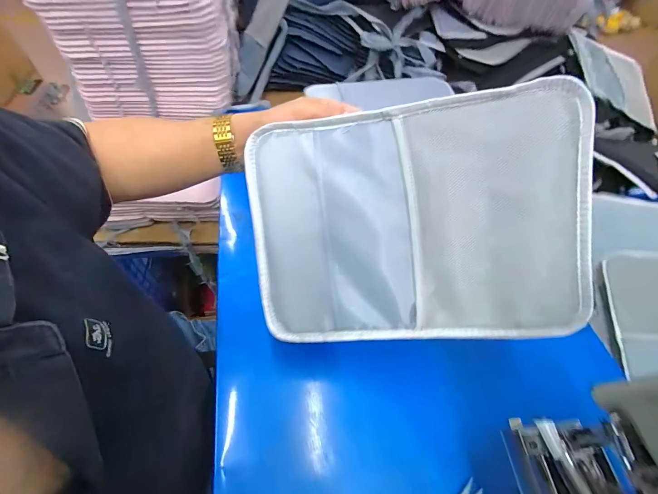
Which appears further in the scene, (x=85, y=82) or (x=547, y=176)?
(x=85, y=82)

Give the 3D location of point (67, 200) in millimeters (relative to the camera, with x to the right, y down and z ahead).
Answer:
(-220, -39, 264)

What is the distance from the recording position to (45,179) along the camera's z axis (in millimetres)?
242

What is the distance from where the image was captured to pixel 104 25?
1.907 feet

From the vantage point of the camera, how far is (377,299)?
0.320 m

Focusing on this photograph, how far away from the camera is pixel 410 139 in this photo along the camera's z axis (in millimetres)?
292

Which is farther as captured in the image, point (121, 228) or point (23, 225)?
point (121, 228)

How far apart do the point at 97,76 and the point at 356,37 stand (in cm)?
65.7

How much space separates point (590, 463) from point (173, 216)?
0.701 meters

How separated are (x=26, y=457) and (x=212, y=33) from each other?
69.0cm

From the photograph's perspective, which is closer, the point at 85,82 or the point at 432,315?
the point at 432,315

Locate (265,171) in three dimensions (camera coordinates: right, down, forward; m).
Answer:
(-0.066, -0.078, 0.328)

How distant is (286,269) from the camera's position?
336 mm

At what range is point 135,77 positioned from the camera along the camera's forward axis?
2.185ft

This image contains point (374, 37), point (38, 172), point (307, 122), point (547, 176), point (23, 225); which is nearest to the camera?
point (23, 225)

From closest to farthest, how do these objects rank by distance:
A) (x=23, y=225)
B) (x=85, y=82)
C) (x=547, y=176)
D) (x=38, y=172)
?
(x=23, y=225)
(x=38, y=172)
(x=547, y=176)
(x=85, y=82)

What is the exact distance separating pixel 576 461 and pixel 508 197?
0.666 ft

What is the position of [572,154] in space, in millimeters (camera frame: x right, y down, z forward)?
(204, -78, 264)

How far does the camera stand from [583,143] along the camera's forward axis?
262 mm

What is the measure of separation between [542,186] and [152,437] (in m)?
0.437

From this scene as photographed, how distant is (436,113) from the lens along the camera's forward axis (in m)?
0.283

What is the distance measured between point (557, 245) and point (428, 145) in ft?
0.458

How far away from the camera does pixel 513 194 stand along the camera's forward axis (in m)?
0.270
